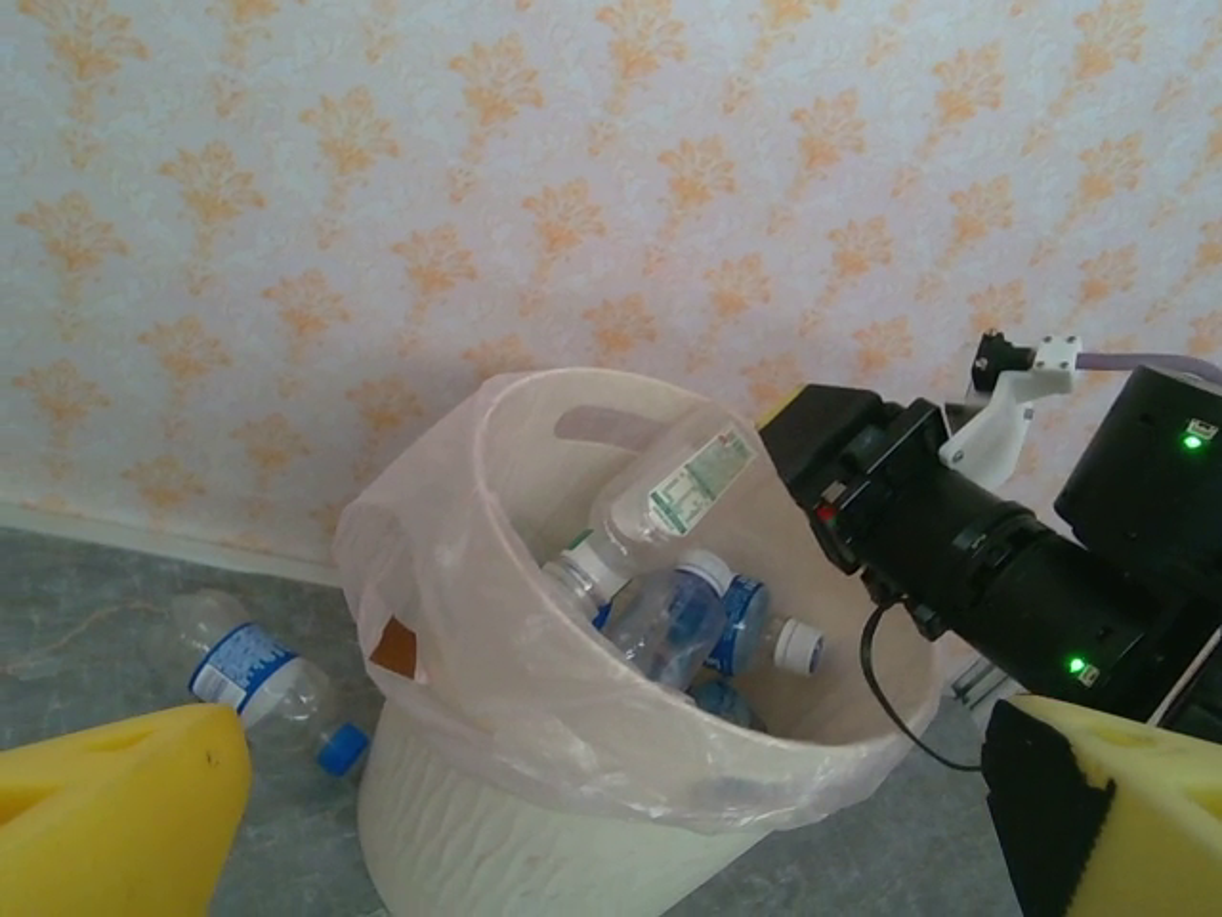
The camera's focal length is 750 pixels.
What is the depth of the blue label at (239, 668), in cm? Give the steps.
Physical size ≈ 4.1 cm
Opposite edges: (216, 645), (259, 688)
Size in pixels = √((259 - 216)² + (688 - 645)²) = 61 px
Depth = focal length × physical size / size in pixels = 750 × 4.1 / 61 = 50.4 cm
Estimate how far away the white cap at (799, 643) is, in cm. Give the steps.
Physical size ≈ 2.9 cm
Opposite edges: (791, 670), (806, 625)
Size in pixels = √((806 - 791)² + (670 - 625)²) = 47 px
Depth = focal length × physical size / size in pixels = 750 × 2.9 / 47 = 46.3 cm
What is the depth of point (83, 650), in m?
0.498
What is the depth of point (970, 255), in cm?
57.5
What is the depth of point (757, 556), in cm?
51.5
